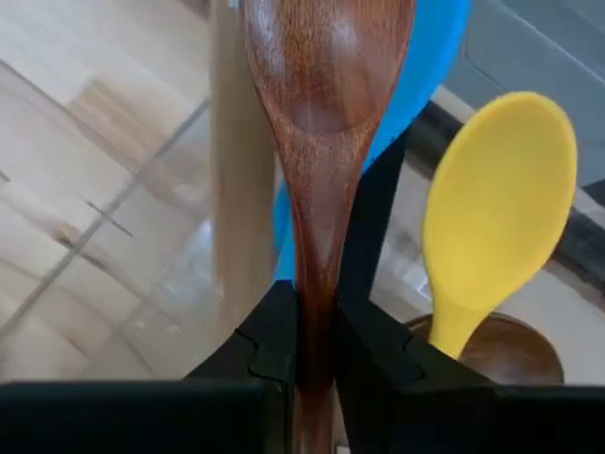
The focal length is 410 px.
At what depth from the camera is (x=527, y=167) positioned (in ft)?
0.43

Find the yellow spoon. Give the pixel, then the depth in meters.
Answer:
(497,207), 0.134 meters

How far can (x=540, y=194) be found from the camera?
0.14m

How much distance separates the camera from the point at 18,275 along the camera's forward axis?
187 millimetres

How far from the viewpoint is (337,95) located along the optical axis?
98 mm

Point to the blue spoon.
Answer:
(432, 51)

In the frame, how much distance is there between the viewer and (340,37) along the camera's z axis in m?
0.10

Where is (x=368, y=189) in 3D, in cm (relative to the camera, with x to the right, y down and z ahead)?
(2.4, -1.4, 15.2)

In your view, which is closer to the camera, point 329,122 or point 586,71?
point 329,122

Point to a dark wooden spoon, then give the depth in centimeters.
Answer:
(320,114), 9.8 centimeters

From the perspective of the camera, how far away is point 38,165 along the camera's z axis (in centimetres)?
19.7

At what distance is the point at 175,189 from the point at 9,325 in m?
0.10

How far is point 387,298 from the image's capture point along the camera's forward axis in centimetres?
21.5

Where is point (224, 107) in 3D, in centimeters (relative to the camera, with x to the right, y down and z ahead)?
(-2.4, -3.7, 12.8)

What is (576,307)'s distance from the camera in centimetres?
23.0

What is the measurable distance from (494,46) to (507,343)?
0.18m

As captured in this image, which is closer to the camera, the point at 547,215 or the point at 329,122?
the point at 329,122

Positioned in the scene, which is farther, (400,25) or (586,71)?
(586,71)

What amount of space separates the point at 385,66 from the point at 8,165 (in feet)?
0.63

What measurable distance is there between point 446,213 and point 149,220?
14.1 cm
